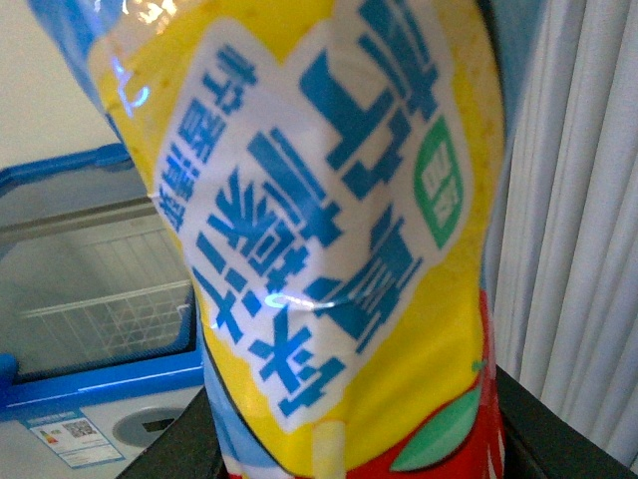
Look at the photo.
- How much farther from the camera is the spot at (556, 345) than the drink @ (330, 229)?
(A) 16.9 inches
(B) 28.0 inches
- (A) 16.9 inches
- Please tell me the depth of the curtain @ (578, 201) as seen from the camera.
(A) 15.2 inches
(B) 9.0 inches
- (A) 15.2 inches
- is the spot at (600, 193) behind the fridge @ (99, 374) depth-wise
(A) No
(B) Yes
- (A) No
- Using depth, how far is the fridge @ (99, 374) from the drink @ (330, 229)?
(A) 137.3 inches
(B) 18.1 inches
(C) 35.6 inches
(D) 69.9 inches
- (B) 18.1 inches
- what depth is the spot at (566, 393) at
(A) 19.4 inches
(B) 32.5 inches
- (A) 19.4 inches
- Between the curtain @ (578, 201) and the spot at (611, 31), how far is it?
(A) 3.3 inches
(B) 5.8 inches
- (B) 5.8 inches
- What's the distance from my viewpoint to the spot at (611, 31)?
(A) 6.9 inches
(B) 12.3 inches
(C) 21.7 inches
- (B) 12.3 inches
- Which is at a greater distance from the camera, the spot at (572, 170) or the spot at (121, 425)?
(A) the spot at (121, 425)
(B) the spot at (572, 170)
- (A) the spot at (121, 425)
